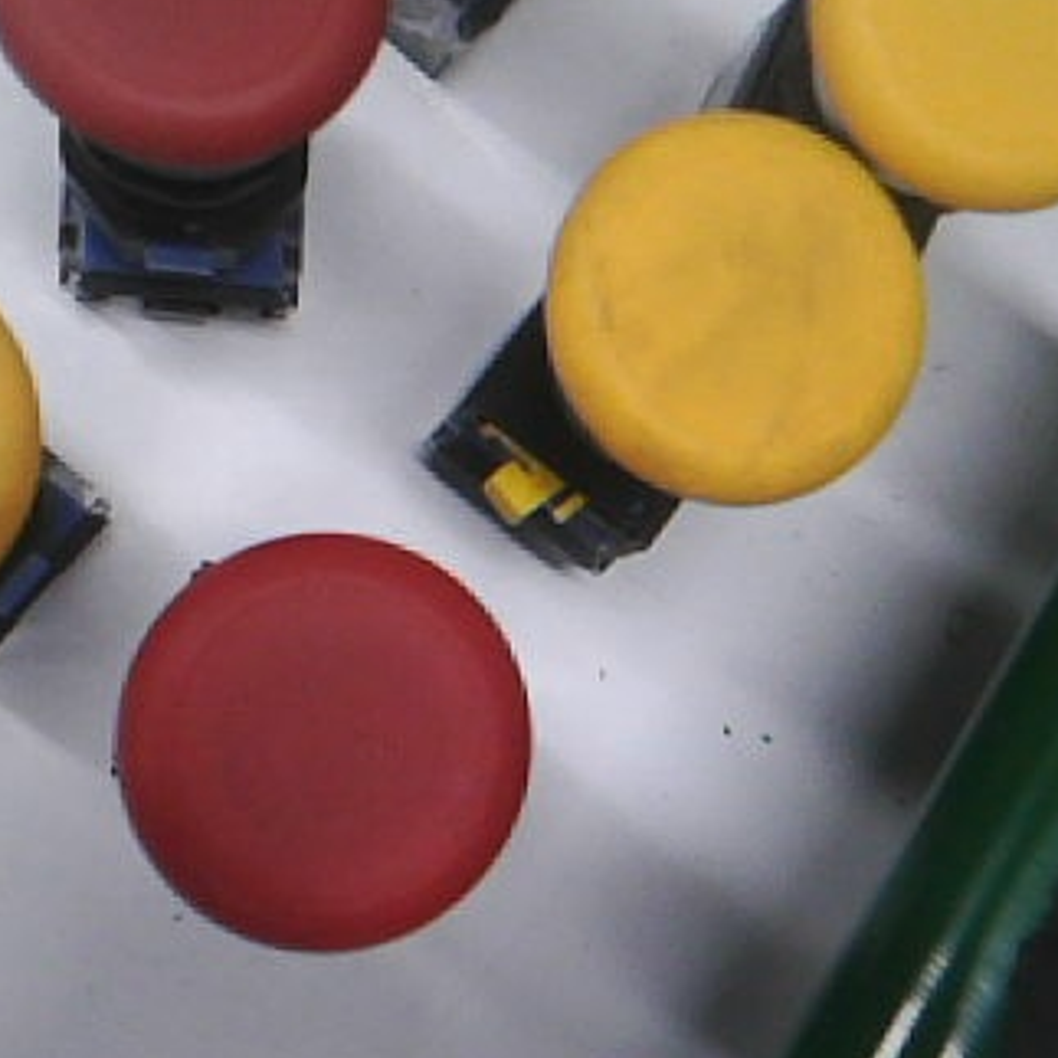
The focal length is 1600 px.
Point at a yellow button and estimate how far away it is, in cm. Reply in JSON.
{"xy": [738, 283], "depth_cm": 15.5}
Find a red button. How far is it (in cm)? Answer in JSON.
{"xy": [322, 732], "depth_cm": 14.5}
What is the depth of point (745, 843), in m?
0.230
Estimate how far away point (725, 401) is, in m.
0.154
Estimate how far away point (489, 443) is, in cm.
19.3
